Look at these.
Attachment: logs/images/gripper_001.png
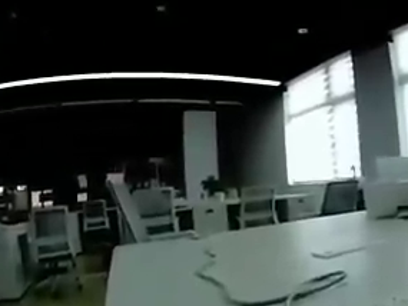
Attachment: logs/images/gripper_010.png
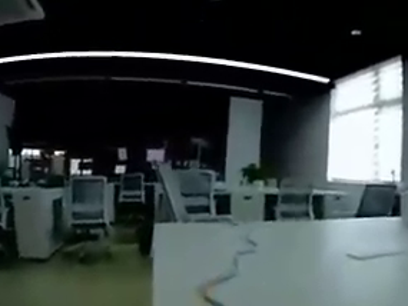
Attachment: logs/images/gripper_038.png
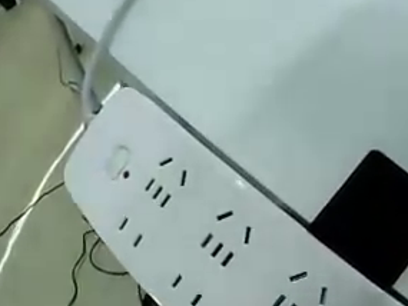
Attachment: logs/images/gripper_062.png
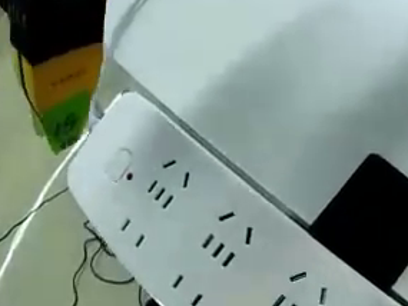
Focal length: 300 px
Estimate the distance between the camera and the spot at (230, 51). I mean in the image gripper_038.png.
0.2m
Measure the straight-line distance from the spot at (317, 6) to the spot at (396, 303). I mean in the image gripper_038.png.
0.2m
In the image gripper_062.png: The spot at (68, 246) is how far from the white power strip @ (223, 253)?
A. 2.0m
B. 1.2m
B
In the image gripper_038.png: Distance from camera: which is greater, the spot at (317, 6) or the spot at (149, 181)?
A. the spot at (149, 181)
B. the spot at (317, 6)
B
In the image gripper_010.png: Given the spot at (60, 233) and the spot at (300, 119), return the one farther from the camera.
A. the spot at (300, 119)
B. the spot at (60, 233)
A
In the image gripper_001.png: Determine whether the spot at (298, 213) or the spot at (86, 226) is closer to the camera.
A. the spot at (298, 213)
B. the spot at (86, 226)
A
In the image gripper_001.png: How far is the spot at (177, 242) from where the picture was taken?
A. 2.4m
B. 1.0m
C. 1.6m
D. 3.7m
B
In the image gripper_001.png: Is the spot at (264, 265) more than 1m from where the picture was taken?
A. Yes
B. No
B
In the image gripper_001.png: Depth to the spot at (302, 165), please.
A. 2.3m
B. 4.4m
B
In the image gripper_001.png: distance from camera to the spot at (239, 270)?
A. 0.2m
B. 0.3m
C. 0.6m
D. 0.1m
C
